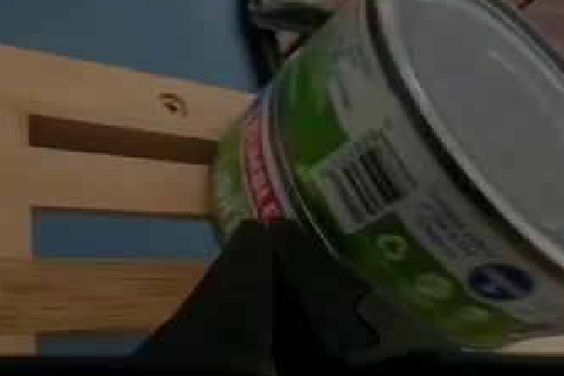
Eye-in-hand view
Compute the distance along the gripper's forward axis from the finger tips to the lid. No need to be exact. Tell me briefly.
Something like 1 centimetre.
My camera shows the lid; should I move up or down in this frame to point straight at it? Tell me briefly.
Needs to go up.
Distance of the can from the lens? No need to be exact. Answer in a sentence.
The can sits about 9 centimetres away.
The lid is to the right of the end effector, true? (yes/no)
Yes
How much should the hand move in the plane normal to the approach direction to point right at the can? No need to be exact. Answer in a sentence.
The move is 3 centimetres right and 2 centimetres up.
